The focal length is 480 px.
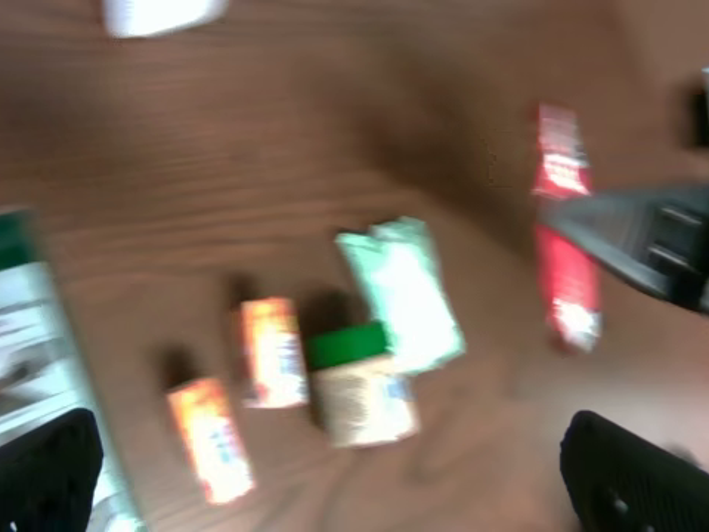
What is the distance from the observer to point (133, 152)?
362 mm

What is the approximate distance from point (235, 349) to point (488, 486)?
27.6 centimetres

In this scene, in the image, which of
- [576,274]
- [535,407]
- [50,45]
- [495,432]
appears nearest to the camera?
[576,274]

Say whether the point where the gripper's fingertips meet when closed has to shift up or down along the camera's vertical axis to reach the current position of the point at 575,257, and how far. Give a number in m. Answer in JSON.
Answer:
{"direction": "up", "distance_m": 0.039}

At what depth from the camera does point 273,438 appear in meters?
0.36

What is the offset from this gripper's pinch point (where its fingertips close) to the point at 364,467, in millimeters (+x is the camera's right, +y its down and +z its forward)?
(14, 133, 302)

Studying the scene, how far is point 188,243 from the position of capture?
0.37 metres

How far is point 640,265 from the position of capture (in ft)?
0.88

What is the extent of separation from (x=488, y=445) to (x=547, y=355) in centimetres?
13.3

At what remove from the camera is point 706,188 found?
25.5 centimetres

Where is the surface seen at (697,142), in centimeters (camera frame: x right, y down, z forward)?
(19.6, -7.1, 28.4)

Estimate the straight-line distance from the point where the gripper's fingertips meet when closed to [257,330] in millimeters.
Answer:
238

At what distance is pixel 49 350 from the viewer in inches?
11.62

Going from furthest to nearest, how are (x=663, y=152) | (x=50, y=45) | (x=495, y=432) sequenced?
(x=663, y=152) > (x=495, y=432) > (x=50, y=45)

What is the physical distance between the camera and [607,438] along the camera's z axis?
82mm

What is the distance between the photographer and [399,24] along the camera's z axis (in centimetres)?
55.1

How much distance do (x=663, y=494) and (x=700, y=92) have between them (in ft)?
0.94

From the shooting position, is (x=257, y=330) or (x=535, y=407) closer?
(x=257, y=330)

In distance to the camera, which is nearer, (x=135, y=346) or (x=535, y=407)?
(x=135, y=346)

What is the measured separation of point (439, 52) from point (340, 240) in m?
0.29

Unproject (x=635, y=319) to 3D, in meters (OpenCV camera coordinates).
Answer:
(0.363, 0.070, 0.640)

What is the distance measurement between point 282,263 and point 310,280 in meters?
0.03

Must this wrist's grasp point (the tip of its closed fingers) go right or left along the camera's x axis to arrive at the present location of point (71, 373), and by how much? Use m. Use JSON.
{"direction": "left", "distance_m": 0.179}

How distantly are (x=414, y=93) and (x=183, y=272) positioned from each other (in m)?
0.33

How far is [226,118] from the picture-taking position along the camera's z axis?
1.347 ft

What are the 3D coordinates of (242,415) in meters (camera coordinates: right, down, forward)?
(-0.085, 0.113, 0.357)
